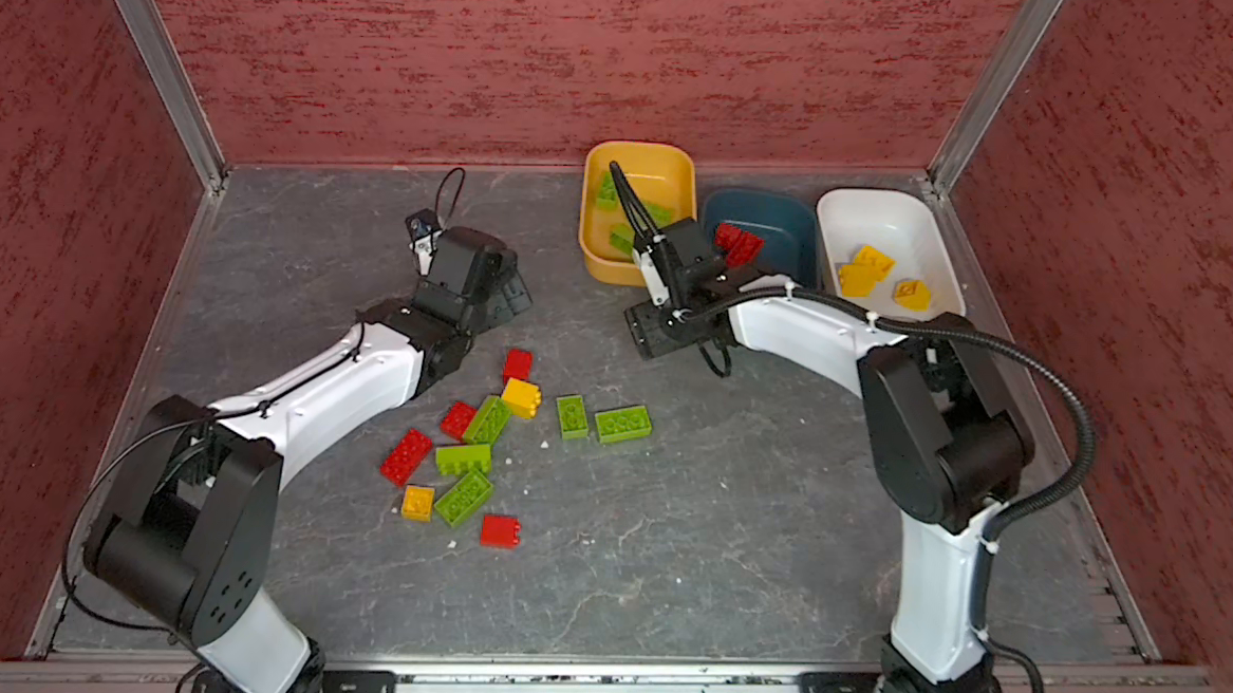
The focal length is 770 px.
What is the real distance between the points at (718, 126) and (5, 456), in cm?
101.3
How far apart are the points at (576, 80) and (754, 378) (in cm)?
49.3
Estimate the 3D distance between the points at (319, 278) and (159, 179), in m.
0.279
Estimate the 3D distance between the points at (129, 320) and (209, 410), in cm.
64.6
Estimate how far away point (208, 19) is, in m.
1.062
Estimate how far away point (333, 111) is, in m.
1.187
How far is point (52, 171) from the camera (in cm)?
86.7
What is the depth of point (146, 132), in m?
1.091
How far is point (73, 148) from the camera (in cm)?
90.6
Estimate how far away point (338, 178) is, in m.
1.231
